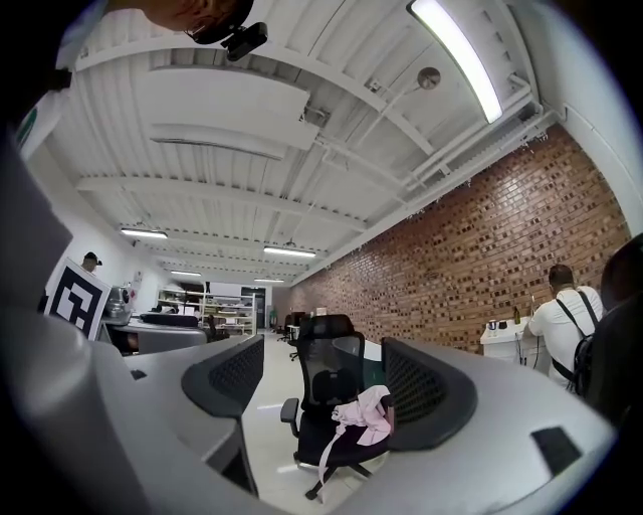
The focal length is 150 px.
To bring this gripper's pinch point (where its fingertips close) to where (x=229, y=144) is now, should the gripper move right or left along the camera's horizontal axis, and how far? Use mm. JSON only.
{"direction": "left", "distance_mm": 876}

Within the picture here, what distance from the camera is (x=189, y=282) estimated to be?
15.536ft

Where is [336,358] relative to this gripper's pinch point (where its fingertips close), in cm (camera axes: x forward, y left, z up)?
(91.0, -9.1, -69.1)

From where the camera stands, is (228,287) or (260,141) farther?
(228,287)

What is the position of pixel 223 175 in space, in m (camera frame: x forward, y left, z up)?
(1.712, 1.399, 1.158)

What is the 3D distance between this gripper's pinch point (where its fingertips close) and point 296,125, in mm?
1490

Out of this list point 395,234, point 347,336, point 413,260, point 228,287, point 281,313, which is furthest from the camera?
point 281,313

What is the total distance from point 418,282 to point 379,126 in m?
2.01

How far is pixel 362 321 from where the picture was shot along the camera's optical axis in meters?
2.80

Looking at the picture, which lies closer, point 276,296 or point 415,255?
point 415,255

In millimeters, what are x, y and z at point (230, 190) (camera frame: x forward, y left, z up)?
(1920, 1392, 1015)

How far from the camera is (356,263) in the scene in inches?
125.76

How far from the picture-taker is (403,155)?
159.7cm

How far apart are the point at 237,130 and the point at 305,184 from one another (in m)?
1.21

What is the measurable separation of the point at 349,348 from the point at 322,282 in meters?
3.42

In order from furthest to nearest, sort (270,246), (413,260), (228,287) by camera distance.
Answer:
(228,287), (270,246), (413,260)

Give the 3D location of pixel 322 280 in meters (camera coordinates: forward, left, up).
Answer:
(4.478, 0.082, -0.623)

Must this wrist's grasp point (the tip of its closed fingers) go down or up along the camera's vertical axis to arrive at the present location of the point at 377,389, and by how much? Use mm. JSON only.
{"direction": "down", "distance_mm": 783}

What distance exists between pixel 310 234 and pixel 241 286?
3.70 meters

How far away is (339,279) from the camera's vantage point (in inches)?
145.20

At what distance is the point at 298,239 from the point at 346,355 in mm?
3040

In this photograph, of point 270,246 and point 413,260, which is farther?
point 270,246

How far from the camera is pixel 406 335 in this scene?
1.94 meters

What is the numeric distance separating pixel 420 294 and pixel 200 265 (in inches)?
246.76

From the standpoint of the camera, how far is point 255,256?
4603 millimetres

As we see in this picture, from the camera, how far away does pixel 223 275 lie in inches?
195.64

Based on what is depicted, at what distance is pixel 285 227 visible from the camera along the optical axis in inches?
123.48
